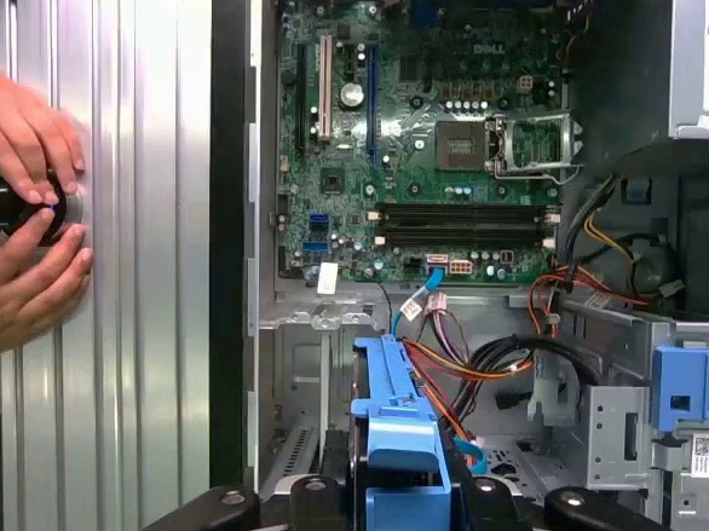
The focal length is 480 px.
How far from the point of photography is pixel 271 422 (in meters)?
0.416

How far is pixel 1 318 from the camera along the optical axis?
41.9cm

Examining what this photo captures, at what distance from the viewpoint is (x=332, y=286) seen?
36.0 centimetres

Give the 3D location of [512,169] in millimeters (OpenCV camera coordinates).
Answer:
(134, -81, 403)

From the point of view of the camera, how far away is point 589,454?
0.272 metres

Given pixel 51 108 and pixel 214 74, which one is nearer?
pixel 214 74

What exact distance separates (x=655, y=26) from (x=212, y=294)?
0.306m

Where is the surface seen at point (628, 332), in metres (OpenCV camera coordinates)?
(0.170, 0.041, 0.292)

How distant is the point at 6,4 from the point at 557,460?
0.645 metres

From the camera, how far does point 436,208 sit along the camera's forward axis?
41.3cm

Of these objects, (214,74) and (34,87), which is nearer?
(214,74)

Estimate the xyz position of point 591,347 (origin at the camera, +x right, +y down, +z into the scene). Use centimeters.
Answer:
(17.4, 6.0, 34.6)

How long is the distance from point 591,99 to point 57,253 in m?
0.470

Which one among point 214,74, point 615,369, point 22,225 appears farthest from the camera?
point 22,225

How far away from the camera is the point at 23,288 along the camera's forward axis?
1.364 ft

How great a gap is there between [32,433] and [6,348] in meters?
0.086

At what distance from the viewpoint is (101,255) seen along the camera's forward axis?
0.453 meters

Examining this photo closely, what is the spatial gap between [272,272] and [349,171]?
0.363 feet

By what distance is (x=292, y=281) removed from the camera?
428 mm

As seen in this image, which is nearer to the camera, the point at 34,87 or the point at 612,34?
the point at 612,34

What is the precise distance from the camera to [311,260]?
16.64 inches

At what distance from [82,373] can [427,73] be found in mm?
423

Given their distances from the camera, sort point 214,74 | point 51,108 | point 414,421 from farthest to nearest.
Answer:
1. point 51,108
2. point 214,74
3. point 414,421
